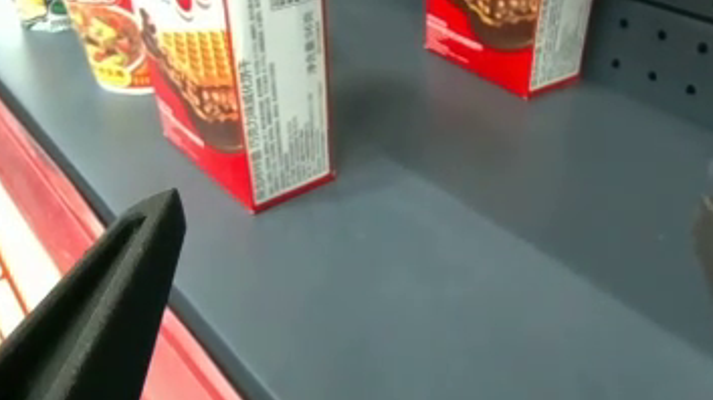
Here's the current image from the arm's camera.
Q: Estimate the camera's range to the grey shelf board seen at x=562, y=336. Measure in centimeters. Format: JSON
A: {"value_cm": 22.8}
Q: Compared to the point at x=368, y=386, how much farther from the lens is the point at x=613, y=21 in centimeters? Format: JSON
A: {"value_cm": 15.0}
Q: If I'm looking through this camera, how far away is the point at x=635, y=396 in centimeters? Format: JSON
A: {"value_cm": 20.6}
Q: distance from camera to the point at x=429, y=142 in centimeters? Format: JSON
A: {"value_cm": 33.2}
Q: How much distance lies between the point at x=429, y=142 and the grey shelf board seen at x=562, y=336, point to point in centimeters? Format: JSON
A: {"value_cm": 13.4}
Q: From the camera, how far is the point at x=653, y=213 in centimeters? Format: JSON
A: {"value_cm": 28.2}
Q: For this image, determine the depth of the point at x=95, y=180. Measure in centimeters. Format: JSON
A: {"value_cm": 31.7}
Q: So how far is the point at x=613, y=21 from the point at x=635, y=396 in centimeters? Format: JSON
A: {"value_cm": 23.4}
